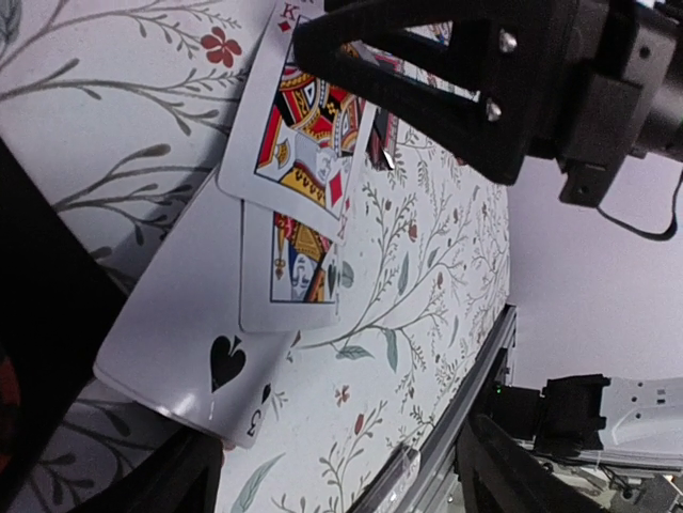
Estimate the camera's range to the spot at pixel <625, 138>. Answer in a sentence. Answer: The spot at pixel <625, 138> appears at a camera distance of 7.3 centimetres.
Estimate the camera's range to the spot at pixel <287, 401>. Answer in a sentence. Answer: The spot at pixel <287, 401> appears at a camera distance of 12.3 centimetres.
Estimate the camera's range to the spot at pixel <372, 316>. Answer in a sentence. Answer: The spot at pixel <372, 316> appears at a camera distance of 17.0 centimetres.
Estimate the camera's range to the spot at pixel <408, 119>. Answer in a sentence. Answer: The spot at pixel <408, 119> appears at a camera distance of 10.5 centimetres.
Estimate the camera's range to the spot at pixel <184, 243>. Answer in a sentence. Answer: The spot at pixel <184, 243> appears at a camera distance of 8.1 centimetres.
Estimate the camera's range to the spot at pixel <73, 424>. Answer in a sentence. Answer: The spot at pixel <73, 424> appears at a camera distance of 6.3 centimetres.
